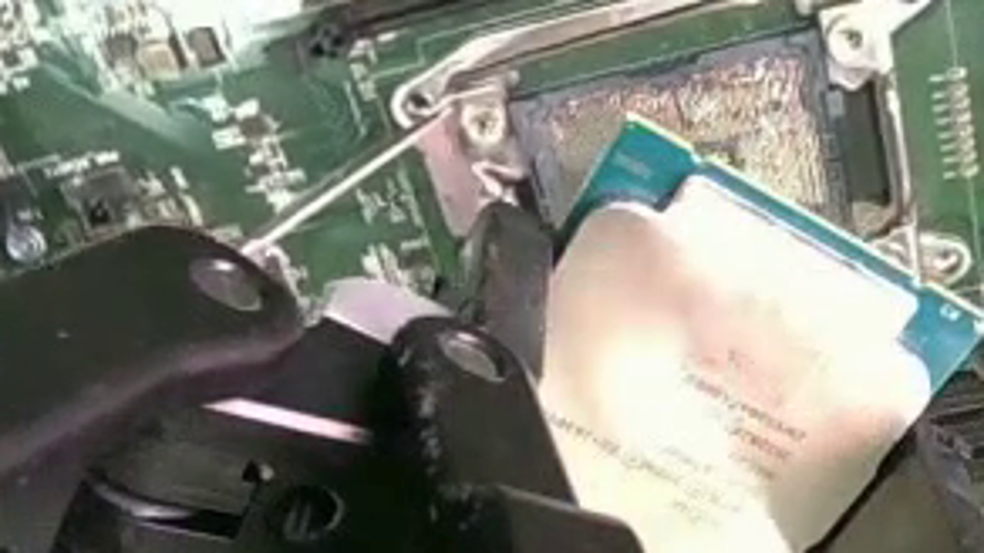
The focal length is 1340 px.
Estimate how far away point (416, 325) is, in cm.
11.6
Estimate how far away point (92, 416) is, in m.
0.085
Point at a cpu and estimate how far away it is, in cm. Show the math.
Pixel: (729, 402)
Edges: (554, 276), (866, 484)
Apparent size = √((866 - 554)² + (484 - 276)²) = 375 px
Physical size ≈ 4.2 cm
Depth = focal length × physical size / apparent size = 1340 × 4.2 / 375 = 15.0 cm
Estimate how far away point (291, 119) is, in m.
0.260
